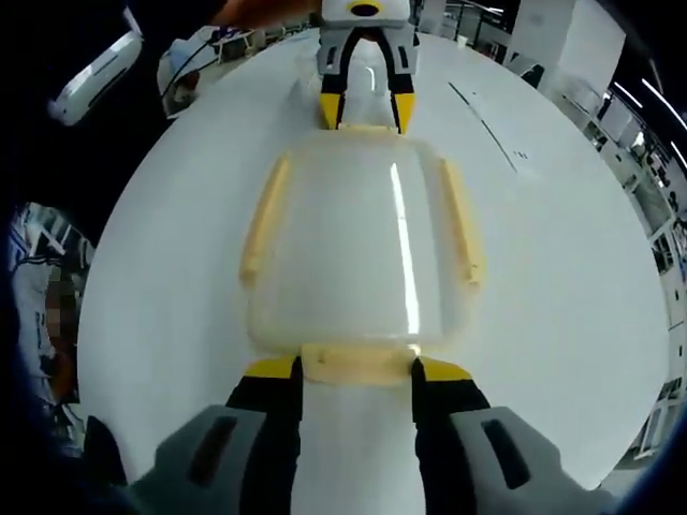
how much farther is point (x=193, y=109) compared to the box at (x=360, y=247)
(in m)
Roughly 0.140m farther from the camera.
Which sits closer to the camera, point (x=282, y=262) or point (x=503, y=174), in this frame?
It's point (x=282, y=262).
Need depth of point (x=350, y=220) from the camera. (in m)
Its depth is about 0.168m.
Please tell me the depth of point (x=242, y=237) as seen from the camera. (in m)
Close to 0.161m.
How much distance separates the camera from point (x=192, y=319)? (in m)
About 0.131m.
